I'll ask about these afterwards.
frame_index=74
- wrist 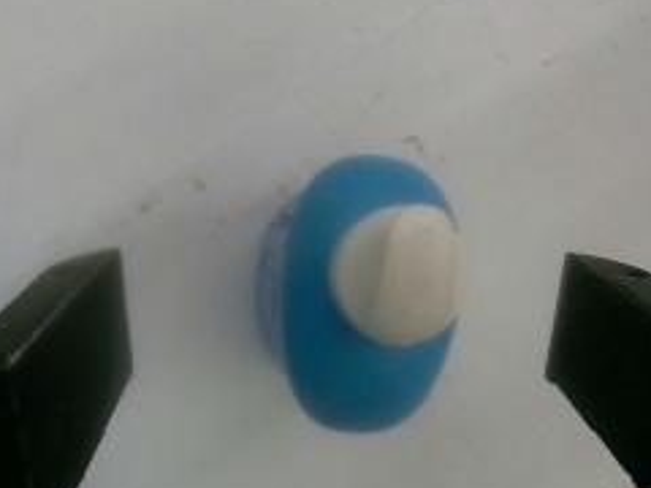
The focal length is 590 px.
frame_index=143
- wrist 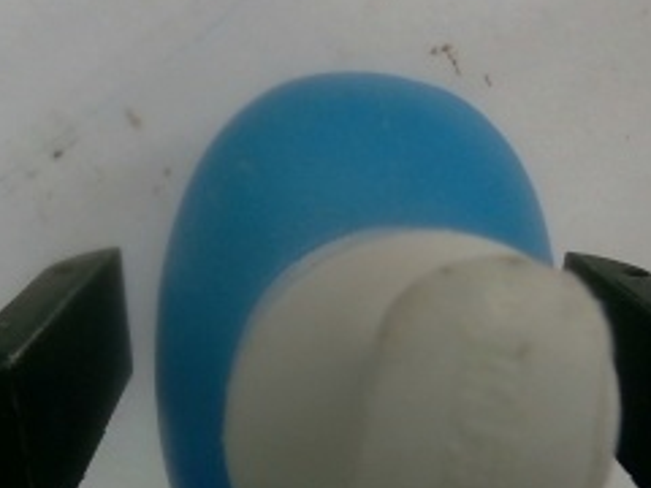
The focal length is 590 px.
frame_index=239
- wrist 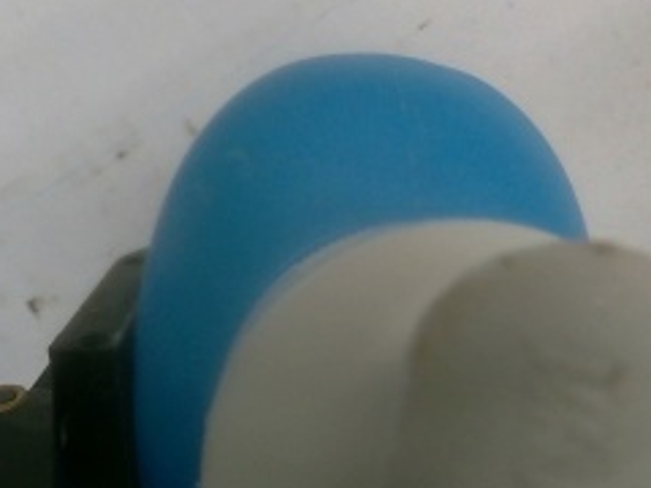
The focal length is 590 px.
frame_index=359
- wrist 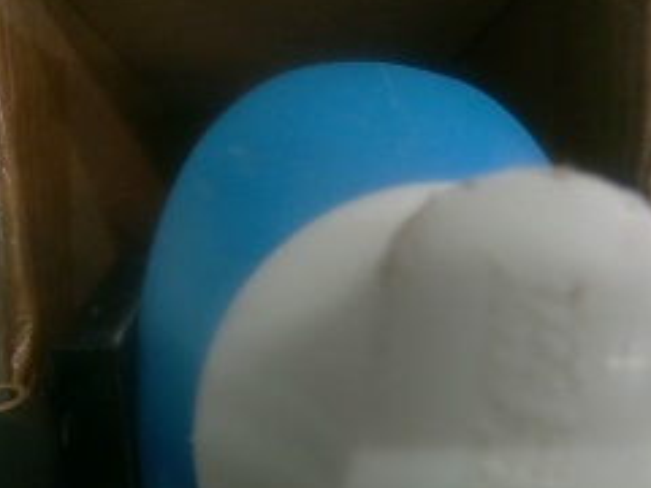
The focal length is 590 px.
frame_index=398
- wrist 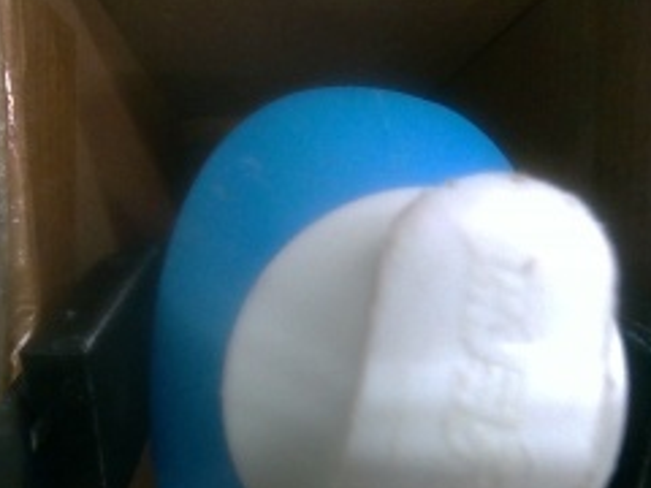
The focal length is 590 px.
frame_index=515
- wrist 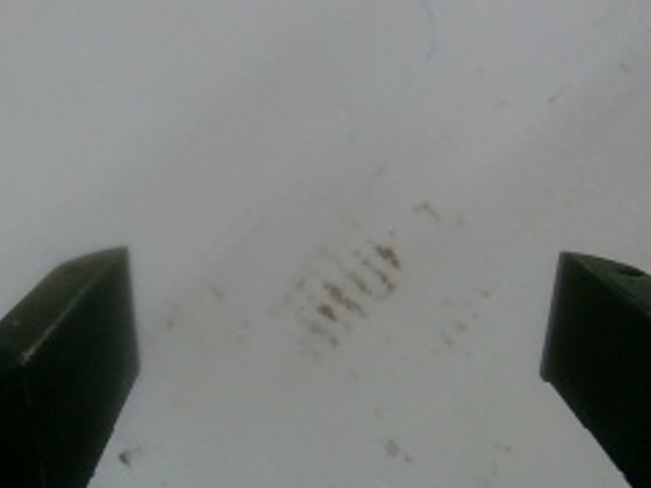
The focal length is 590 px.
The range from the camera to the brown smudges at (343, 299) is 321 mm.
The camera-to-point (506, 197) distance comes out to 330 mm.
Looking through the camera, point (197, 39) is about 335 mm away.
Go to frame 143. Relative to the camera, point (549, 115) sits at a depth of 242 mm.
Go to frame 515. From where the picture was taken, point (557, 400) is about 319 mm away.
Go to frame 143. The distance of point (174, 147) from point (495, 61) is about 129 mm.
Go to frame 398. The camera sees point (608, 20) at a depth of 106 mm.
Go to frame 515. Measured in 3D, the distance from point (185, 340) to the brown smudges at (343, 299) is 89 mm.
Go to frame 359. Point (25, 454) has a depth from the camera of 62 mm.
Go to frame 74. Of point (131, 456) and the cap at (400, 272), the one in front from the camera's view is the cap at (400, 272).
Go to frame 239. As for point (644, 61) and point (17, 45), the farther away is point (644, 61).
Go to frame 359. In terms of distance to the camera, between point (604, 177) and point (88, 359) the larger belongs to point (604, 177).
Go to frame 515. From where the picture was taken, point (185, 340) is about 315 mm away.
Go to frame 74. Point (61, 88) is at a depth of 308 mm.
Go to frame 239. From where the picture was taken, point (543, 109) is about 277 mm away.
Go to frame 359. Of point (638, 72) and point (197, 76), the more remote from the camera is point (197, 76).
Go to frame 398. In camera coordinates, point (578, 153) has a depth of 101 mm.
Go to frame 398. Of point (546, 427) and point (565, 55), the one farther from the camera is point (565, 55).
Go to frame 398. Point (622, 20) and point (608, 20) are 3 mm apart.
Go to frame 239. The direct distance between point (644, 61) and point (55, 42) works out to 262 mm.
